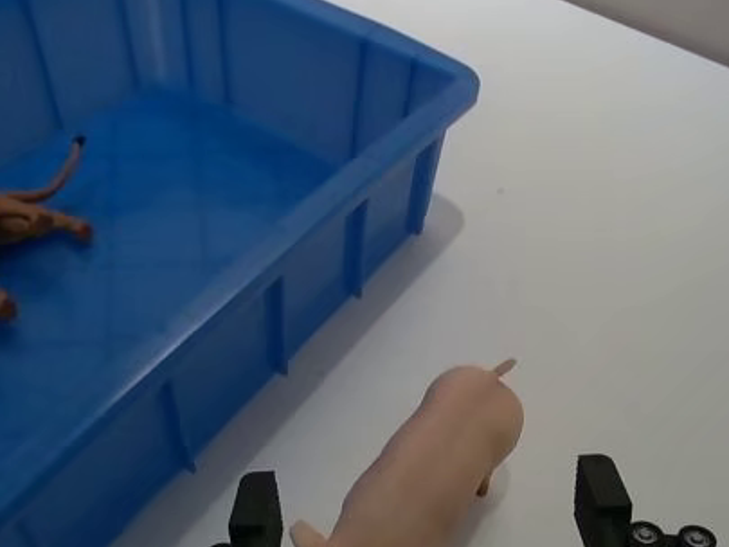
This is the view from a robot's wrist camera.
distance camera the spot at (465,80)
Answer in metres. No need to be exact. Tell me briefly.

About 0.27 m.

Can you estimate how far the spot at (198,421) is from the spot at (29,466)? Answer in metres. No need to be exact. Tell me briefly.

Around 0.07 m, point to point.

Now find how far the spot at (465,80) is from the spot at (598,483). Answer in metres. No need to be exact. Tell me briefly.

Straight line: 0.16 m.

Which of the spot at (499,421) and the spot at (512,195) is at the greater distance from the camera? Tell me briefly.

The spot at (512,195) is more distant.

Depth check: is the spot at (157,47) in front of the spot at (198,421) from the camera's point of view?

No.

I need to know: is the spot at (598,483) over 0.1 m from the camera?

Yes.

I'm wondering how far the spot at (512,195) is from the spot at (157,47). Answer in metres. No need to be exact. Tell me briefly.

About 0.18 m apart.

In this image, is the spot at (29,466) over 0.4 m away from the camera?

No.

